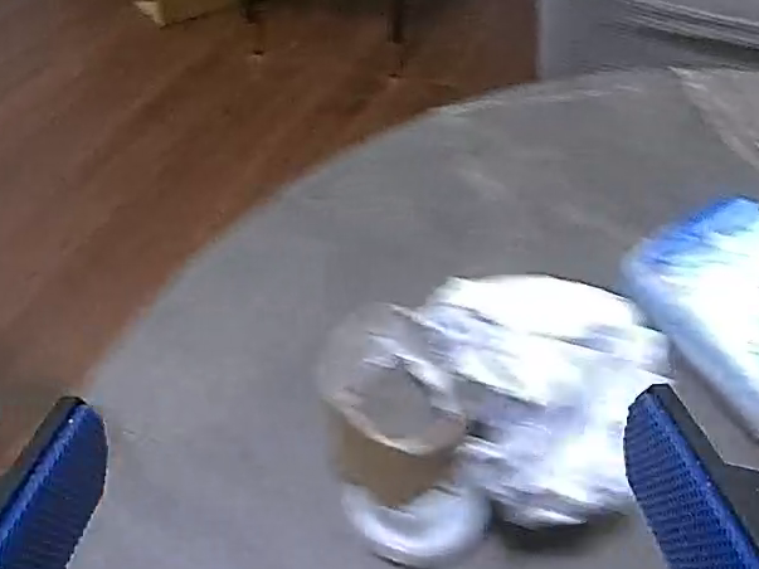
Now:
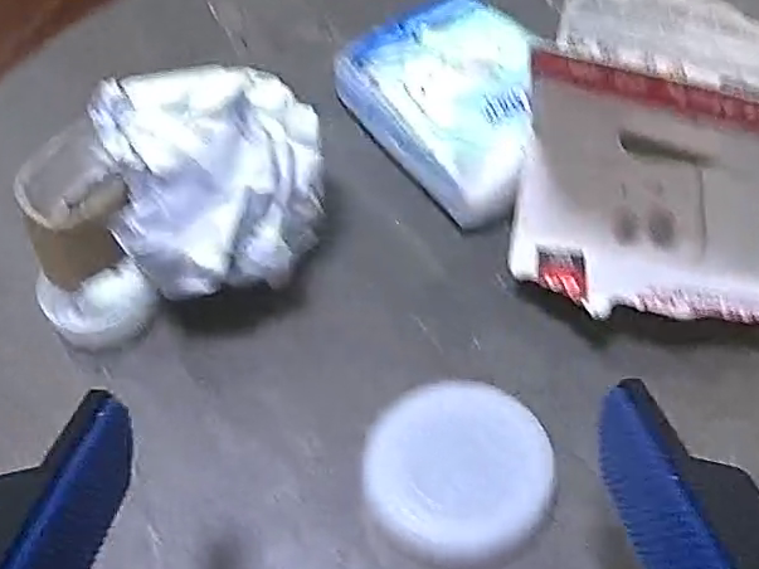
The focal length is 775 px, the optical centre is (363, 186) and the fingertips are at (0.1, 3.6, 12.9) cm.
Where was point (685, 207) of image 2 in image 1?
out of view
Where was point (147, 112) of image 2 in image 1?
[514, 336]
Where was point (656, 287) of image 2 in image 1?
out of view
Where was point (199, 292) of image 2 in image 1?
[561, 522]
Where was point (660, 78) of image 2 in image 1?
out of view
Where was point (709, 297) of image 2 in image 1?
out of view
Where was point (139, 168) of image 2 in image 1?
[506, 395]
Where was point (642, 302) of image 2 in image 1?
out of view
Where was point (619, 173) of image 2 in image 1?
out of view
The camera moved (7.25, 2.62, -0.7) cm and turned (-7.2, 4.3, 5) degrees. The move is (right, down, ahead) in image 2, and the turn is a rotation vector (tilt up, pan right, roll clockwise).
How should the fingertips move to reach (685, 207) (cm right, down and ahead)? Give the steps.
Same point in image 1: out of view, so can't triangulate
Estimated depth: about 18.8 cm
Right of the camera: about 8.3 cm
Down from the camera: about 0.5 cm
From the fingertips = (right, down, depth) - fingertips = (8.3, 0.5, 18.8) - (0.1, 3.6, 12.9) = (8.2, -3.1, 5.9) cm
If I closed now, would that point be between the fingertips? no
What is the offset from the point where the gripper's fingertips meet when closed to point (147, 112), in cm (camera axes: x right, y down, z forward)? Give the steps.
Same point in image 1: (514, 336)
Lens distortion: small
Corrected for the turn = (514, 336) rotated by (7.2, -4.3, -5) degrees = (461, 225)
Parallax in x = 461 - 147 = 314 px
Pixels from centre = 461 - 363 = 98 px
Depth = (focal length * move right - pixels from centre * move ahead) / parallax = (775 * 7.25 - 98 * (-0.7)) / 314 = (5618.75 - (-68.6)) / 314 = 5687.35 / 314 = 18.1 cm
Right of the camera: about -5.2 cm
Down from the camera: about -1.8 cm
From the fingertips = (right, down, depth) - fingertips = (-5.2, -1.8, 18.1) - (0.1, 3.6, 12.9) = (-5.3, -5.4, 5.2) cm
If I closed now, would that point be between the fingertips? no
